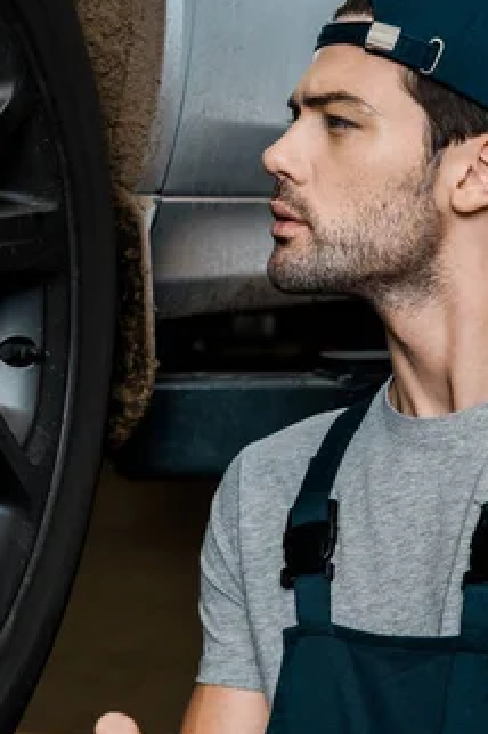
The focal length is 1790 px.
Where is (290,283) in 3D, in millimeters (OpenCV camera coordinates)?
(44, -78, 1686)

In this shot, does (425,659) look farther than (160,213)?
No

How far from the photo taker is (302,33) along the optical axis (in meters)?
2.12

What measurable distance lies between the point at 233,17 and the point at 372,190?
0.38 m

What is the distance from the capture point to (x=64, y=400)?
1735 mm

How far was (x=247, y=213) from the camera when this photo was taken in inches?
81.9

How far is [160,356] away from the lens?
230cm

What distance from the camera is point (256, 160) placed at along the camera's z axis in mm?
2076

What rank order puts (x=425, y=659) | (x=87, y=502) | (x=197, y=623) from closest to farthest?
(x=425, y=659), (x=87, y=502), (x=197, y=623)

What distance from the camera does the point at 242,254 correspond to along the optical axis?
207cm

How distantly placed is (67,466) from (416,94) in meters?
0.49

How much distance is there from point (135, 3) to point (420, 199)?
378 millimetres

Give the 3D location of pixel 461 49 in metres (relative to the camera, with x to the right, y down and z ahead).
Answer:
(0.20, -0.29, 1.65)

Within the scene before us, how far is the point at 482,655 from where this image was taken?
1.45 meters

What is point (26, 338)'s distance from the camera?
5.69 ft

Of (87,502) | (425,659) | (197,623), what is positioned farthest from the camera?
(197,623)

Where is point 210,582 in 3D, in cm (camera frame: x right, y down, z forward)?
(-3, 21, 176)

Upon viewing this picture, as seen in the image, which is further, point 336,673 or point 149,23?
point 149,23

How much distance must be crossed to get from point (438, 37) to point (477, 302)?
0.25 metres

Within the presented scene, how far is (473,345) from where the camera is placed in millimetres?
1646

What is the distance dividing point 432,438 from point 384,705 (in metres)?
0.26

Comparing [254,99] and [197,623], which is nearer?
[254,99]

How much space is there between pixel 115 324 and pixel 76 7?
1.04ft
